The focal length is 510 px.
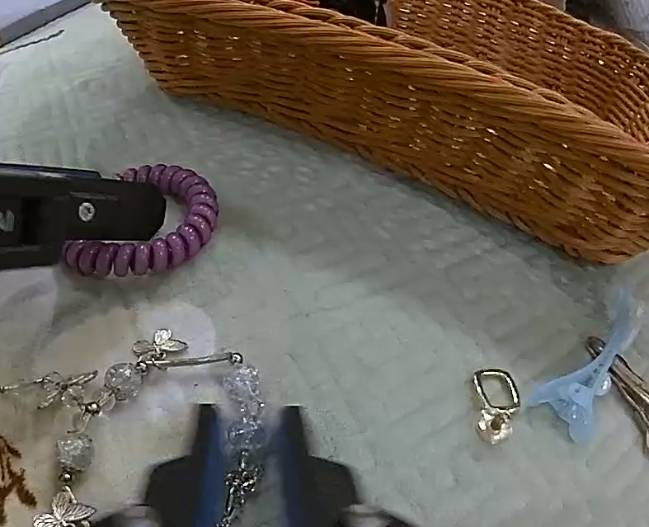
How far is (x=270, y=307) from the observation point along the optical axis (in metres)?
0.148

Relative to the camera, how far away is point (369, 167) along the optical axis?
0.672 feet

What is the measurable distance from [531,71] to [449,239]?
16.8 cm

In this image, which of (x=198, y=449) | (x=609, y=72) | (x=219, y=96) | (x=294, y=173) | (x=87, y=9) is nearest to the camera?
(x=198, y=449)

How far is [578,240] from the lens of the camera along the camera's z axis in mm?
180

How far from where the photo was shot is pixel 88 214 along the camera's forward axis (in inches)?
4.87

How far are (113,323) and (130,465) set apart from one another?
0.143ft

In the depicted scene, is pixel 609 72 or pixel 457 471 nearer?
pixel 457 471

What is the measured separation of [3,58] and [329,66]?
8.47 inches

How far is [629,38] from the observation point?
23.61 inches

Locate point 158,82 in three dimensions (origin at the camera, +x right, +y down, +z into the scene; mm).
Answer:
(-76, -87, 222)

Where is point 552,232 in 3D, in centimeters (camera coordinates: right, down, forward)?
(9.0, -1.3, 18.5)

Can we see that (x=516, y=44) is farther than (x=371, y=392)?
Yes

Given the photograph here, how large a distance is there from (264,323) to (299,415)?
0.037 meters

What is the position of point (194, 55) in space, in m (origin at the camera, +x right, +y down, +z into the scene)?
(-0.052, -0.087, 0.193)

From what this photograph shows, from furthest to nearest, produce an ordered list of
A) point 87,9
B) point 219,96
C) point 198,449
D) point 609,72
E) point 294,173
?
1. point 87,9
2. point 609,72
3. point 219,96
4. point 294,173
5. point 198,449

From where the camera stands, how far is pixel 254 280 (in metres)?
0.153

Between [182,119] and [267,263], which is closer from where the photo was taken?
[267,263]

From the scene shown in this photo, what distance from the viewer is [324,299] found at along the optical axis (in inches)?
6.01

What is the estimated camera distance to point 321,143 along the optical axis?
21.0cm

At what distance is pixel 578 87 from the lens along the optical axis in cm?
27.5

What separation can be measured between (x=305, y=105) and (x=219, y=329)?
104 millimetres

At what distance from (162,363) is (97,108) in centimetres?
14.6
